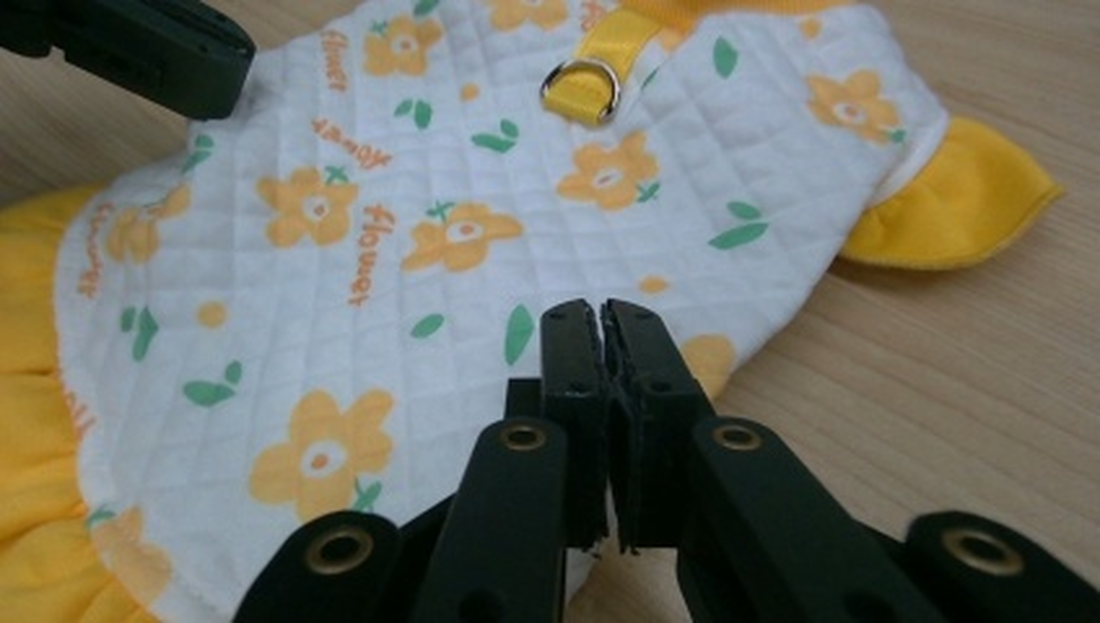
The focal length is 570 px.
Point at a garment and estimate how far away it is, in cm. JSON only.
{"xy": [310, 276], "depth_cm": 14.6}
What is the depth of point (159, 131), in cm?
21.3
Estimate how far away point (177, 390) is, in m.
0.131
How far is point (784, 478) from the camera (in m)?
0.062
